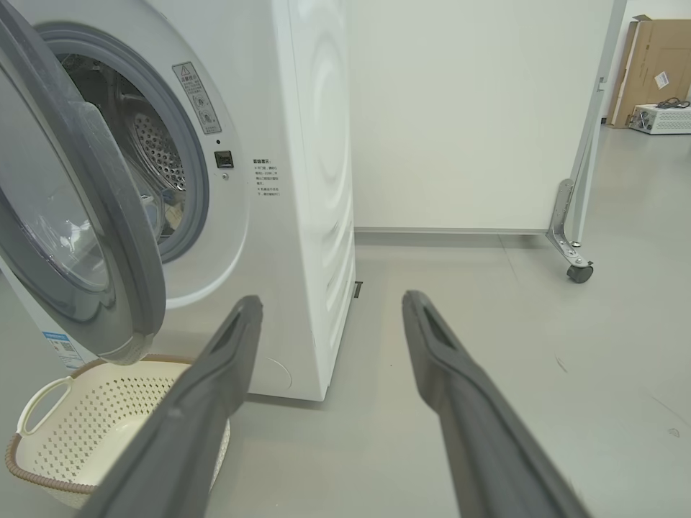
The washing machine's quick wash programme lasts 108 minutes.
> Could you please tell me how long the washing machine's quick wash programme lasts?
The quick wash programme lasts 108 minutes.
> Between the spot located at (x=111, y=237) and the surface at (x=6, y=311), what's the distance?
1126 mm
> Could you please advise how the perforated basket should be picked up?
Please grip it by its handle or rim and lift it gently, keeping it level.
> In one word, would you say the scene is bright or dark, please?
Bright
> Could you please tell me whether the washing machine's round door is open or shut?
The washing machine's round door is open.
